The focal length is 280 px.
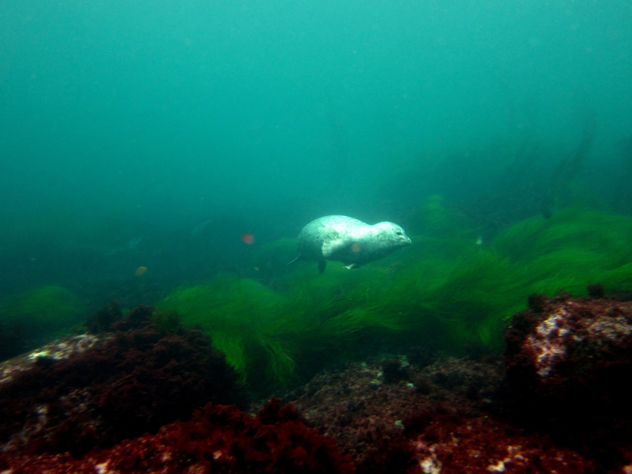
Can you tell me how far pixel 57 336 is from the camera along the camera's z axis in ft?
22.8

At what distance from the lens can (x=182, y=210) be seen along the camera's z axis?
1021 inches

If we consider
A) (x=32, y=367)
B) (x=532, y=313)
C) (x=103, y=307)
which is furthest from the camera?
(x=103, y=307)

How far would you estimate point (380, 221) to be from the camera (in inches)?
508

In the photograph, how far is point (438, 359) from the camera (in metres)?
3.95

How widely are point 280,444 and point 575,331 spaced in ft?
6.46

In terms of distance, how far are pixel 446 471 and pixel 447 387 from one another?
1805mm

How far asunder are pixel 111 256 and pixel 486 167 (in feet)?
75.4

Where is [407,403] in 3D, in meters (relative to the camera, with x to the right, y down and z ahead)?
(0.82, 1.48, 2.46)

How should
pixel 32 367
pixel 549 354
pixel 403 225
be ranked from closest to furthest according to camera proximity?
1. pixel 549 354
2. pixel 32 367
3. pixel 403 225

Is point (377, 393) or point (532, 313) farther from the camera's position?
point (377, 393)

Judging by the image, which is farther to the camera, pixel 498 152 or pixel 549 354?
pixel 498 152

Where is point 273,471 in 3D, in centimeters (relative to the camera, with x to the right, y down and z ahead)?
(-19, 106, 124)

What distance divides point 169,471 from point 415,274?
621cm

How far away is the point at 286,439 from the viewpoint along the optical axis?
4.53 ft

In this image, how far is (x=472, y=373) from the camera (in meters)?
3.06

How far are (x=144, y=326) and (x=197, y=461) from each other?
124 inches

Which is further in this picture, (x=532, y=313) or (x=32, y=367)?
(x=32, y=367)

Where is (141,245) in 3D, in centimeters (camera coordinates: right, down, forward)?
(-1077, 50, 1705)

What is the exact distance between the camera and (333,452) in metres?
1.41

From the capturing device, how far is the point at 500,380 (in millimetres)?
2660

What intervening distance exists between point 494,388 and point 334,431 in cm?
152

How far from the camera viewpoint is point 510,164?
16.1 meters
